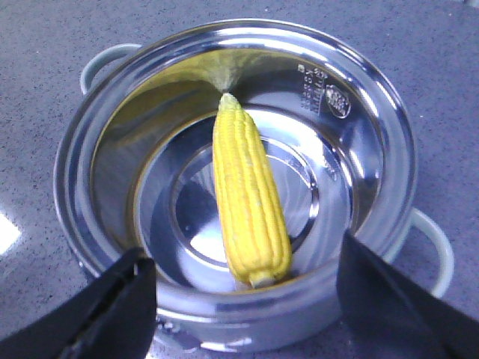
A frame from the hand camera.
Q: how far away is the corn from the camera in this shot
A: around 0.259 m
Q: Which way is the pot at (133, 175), left or right of the gripper jaws?
A: left
Q: Estimate how far from the lens the pot is.
A: around 0.312 m
Q: aim check on the corn, tolerance 0.03 m
Return a boolean.
A: false
